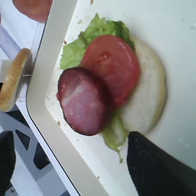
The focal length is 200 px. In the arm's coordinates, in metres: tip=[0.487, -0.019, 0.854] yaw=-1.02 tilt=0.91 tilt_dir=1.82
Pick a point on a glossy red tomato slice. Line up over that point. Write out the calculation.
Glossy red tomato slice: at (115, 67)
Spot straight below the gripper: (133, 126)
Error right in the image ≈ -0.008 m
Error up in the image ≈ 0.047 m
Image right, in the arm's axes = (cos(yaw), sin(yaw)) = (cos(-1.02), sin(-1.02)) = (0.523, -0.852)
Image up, in the arm's axes = (-sin(yaw), cos(yaw)) = (0.852, 0.523)
Move = error right * image right + error up * image up = -0.008 * (0.523, -0.852) + 0.047 * (0.852, 0.523) = (0.036, 0.031) m
Goal = tip + move = (0.487, -0.019) + (0.036, 0.031) = (0.523, 0.012) m
Distance to move = sqrt(0.036^2 + 0.031^2) = 0.048 m
Lined up to begin with (within 0.02 m)? 0.048 >= 0.02, so no
